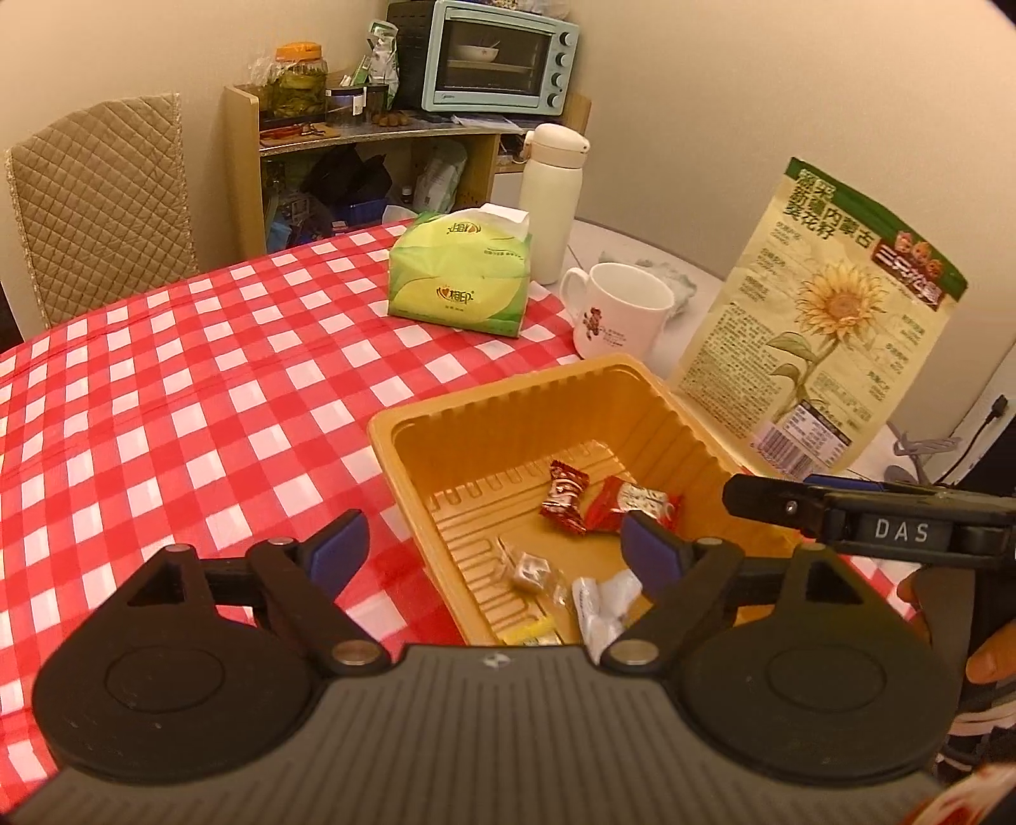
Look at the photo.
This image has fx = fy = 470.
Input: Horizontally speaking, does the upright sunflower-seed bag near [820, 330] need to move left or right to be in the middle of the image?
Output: left
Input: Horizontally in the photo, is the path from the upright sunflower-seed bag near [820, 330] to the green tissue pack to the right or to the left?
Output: left
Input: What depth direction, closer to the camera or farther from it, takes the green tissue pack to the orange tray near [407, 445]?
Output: closer
